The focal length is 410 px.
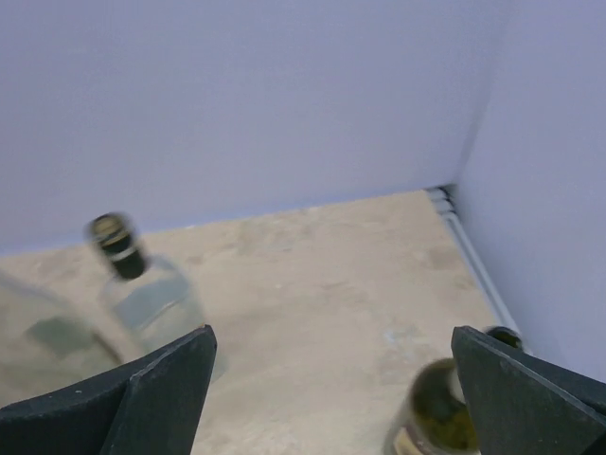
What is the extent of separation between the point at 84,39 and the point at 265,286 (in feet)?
1.205

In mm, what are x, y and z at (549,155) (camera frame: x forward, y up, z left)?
(477, 88, -302)

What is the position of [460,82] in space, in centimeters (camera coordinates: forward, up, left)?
(57.7, 20.9, -22.8)

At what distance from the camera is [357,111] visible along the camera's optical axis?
0.585m

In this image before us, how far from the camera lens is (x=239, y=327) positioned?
0.562m

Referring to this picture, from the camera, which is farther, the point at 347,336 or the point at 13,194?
the point at 13,194

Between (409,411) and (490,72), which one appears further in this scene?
(490,72)

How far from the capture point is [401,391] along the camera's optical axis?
0.496 metres

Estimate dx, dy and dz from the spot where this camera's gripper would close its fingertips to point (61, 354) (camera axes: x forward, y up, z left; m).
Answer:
(0.274, -0.087, 0.247)

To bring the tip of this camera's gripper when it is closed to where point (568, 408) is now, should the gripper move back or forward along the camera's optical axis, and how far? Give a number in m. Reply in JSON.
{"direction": "back", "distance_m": 0.075}

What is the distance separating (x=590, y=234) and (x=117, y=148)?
23.26 inches

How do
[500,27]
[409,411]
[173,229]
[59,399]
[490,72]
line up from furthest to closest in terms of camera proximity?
[173,229] → [490,72] → [500,27] → [409,411] → [59,399]

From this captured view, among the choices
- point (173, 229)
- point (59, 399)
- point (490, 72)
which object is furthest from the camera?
point (173, 229)

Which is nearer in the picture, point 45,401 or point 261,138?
point 45,401

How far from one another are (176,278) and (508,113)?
1.570 ft

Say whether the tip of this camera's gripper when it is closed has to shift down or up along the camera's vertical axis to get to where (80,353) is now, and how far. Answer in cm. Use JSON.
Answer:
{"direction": "down", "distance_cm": 9.1}

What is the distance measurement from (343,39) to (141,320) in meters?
0.390

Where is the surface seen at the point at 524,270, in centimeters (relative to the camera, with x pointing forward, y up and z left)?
(55.8, -6.2, -31.6)

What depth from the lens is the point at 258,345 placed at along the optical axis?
0.544m

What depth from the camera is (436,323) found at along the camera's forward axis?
553 mm

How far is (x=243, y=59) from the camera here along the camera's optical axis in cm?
50.5

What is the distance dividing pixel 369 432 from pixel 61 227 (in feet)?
1.750

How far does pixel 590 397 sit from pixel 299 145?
0.567 metres

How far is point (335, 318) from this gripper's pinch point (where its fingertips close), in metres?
0.429

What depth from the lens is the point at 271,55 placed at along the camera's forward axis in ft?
1.662

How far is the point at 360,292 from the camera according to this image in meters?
0.590

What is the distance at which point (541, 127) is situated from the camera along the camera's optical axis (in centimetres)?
48.6
